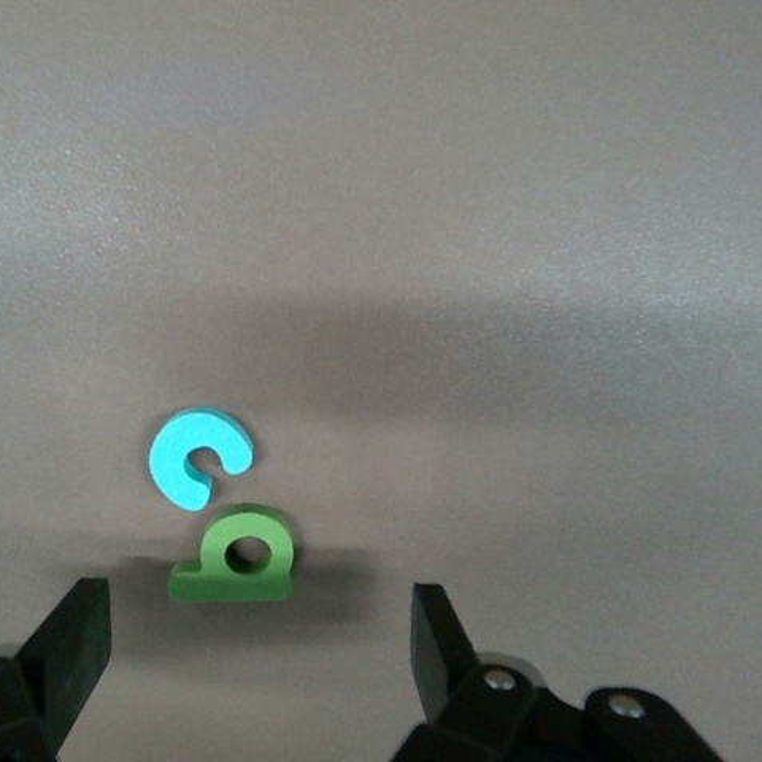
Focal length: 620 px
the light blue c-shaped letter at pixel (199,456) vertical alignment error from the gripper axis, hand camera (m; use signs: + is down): -0.045
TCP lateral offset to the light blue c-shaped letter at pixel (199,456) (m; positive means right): -0.016
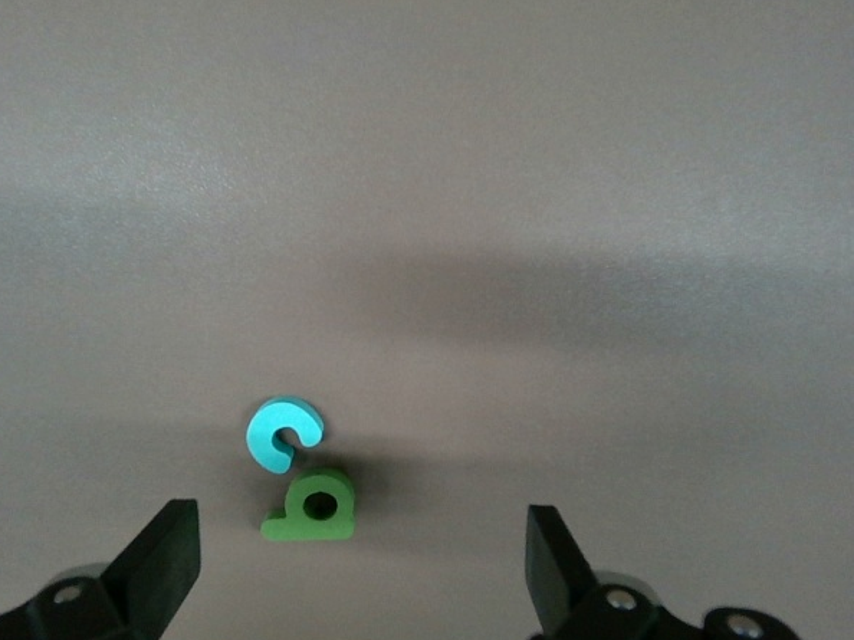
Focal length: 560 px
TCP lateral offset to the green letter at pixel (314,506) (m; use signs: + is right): -0.020
